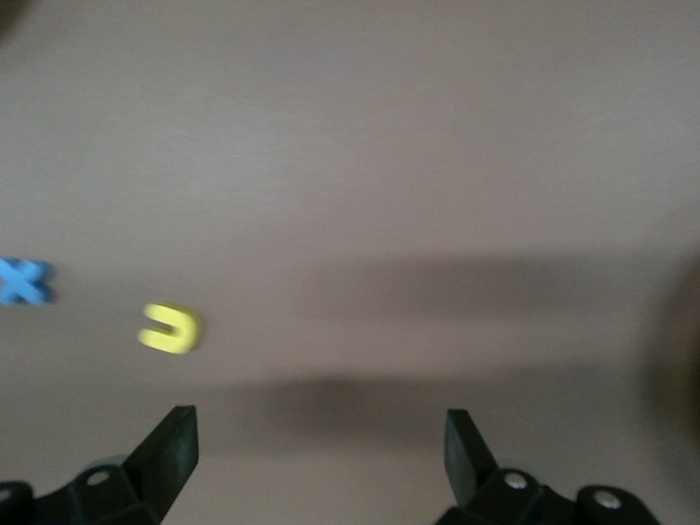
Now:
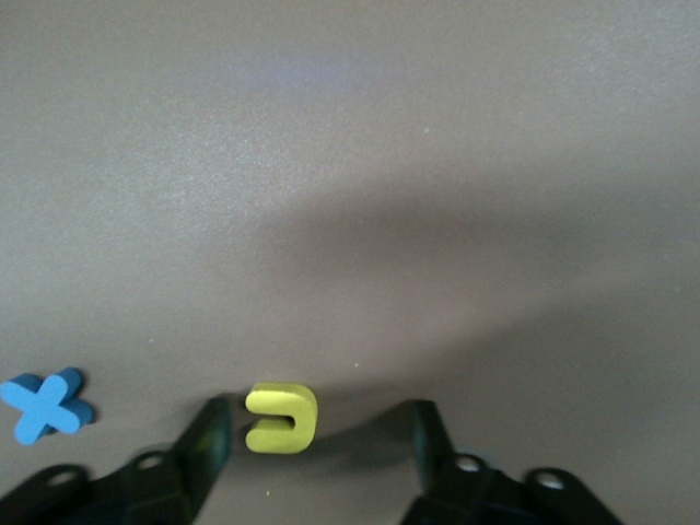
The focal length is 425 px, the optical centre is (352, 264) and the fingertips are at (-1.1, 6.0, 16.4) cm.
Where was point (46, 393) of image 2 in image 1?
[24, 273]
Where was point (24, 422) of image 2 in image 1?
[4, 288]
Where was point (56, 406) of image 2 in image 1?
[29, 284]
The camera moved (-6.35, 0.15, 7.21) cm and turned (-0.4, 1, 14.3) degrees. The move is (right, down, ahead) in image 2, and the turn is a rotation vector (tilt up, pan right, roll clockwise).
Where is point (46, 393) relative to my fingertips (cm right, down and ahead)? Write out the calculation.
Same point in image 1: (24, 273)
Lens distortion: small
Without the rotation = (24, 273) rotated by (0.4, -1, -14.3) degrees = (25, 353)
Parallax in y = 353 − 393 = -40 px
Pixels from centre = 353 − 264 = 89 px
Depth = (focal length × move down − pixels from centre × move ahead) / parallax = (425 × 0.15 − 89 × 7.21) / (-40) = (63.75 − 641.69) / (-40) = -577.94 / (-40) = 14.4 cm
Right of the camera = (x − centre x) × depth / focal length = (46 − 352) × 14.4 / 425 = -10.4 cm
Down from the camera = (y − centre y) × depth / focal length = (393 − 264) × 14.4 / 425 = 4.4 cm
Offset = (right, down, depth) − fingertips = (-10.4, 4.4, 14.4) − (-1.1, 6.0, 16.4) = (-9.3, -1.6, -2.0) cm
Between the fingers? no
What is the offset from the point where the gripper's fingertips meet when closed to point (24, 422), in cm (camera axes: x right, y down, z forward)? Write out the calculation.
Same point in image 1: (4, 288)
Lens distortion: small
Without the rotation = (4, 288) rotated by (0.4, -1, -14.3) degrees = (9, 373)
Parallax in y = 373 − 422 = -49 px
Pixels from centre = 373 − 264 = 109 px
Depth = (focal length × move down − pixels from centre × move ahead) / parallax = (425 × 0.15 − 109 × 7.21) / (-49) = (63.75 − 785.89) / (-49) = -722.14 / (-49) = 14.7 cm
Right of the camera ≈ -11.5 cm
Down from the camera ≈ 5.6 cm
Offset = (right, down, depth) − fingertips = (-11.5, 5.6, 14.7) − (-1.1, 6.0, 16.4) = (-10.4, -0.4, -1.7) cm
Between the fingers? no
